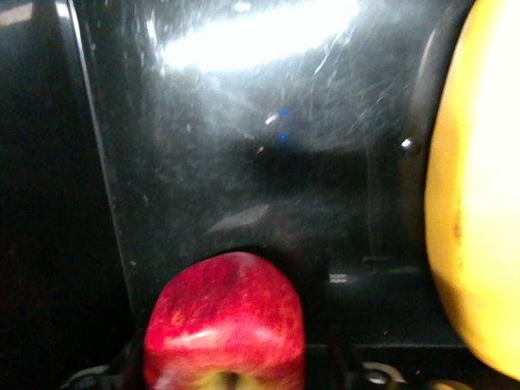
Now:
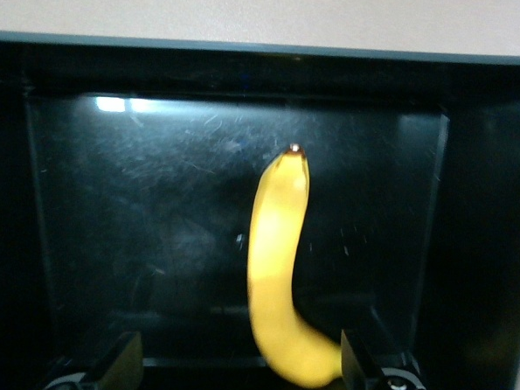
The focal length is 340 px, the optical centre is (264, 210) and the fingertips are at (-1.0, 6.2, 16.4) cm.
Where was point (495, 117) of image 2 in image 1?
out of view
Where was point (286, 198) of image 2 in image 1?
out of view
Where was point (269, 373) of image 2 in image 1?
[467, 357]
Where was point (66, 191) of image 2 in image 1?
[129, 78]
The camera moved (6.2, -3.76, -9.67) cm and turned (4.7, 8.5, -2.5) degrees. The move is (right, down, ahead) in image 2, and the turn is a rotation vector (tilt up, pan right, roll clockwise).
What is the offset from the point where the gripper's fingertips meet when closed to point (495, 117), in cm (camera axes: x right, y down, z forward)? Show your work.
In image 1: out of view, so can't triangulate
Estimated depth ≈ 20.4 cm
Right of the camera = (x − centre x) × depth / focal length = (495 − 264) × 20.4 / 340 = 13.9 cm
Down from the camera = (y − centre y) × depth / focal length = (117 − 210) × 20.4 / 340 = -5.6 cm
From the fingertips = (right, down, depth) − fingertips = (13.9, -5.6, 20.4) − (-1.0, 6.2, 16.4) = (14.9, -11.8, 4.0) cm
If I closed now, would that point be between the fingertips? no
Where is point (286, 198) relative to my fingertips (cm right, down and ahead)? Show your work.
In image 1: out of view, so can't triangulate
Estimated depth ≈ 22.1 cm
Right of the camera = (x − centre x) × depth / focal length = (286 − 264) × 22.1 / 340 = 1.4 cm
Down from the camera = (y − centre y) × depth / focal length = (198 − 210) × 22.1 / 340 = -0.8 cm
From the fingertips = (right, down, depth) − fingertips = (1.4, -0.8, 22.1) − (-1.0, 6.2, 16.4) = (2.4, -7.0, 5.7) cm
If I closed now, would that point be between the fingertips? no
